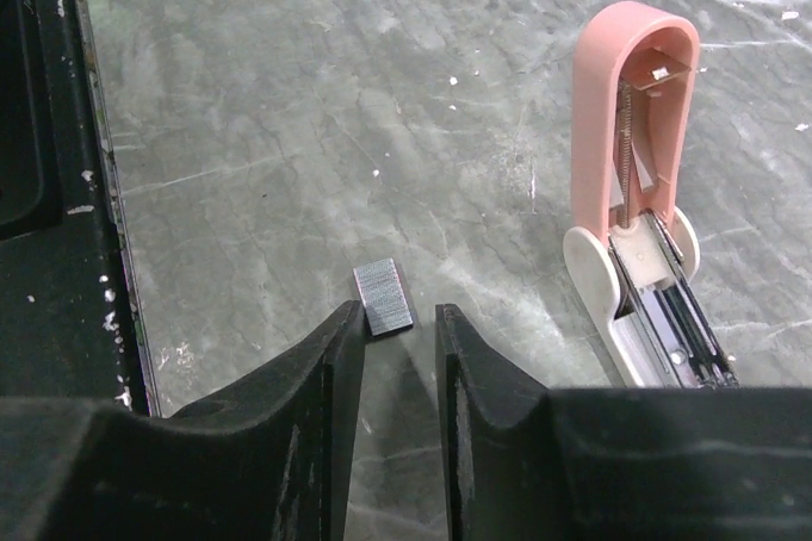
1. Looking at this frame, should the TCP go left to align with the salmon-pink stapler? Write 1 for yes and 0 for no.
0
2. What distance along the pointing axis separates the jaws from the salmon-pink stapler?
approx. 1 cm
